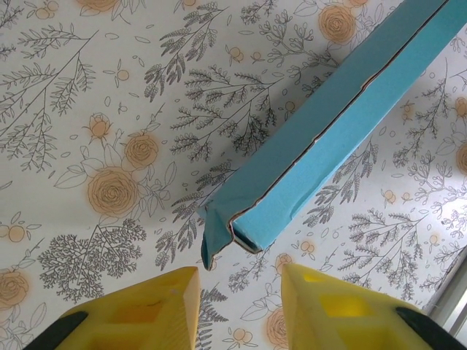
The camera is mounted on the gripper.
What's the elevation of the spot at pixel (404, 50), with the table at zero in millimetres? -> 139 millimeters.
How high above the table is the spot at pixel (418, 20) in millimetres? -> 134 millimeters.
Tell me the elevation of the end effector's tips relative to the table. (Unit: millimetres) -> 156 millimeters.
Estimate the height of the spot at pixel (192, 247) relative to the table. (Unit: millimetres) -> 0 millimeters.
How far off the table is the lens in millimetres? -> 249 millimeters.
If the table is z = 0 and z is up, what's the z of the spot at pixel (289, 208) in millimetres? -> 142 millimeters.
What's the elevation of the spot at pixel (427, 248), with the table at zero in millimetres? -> 0 millimeters.
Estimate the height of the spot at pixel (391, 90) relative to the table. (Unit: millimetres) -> 138 millimeters.
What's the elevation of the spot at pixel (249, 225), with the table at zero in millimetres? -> 144 millimeters.
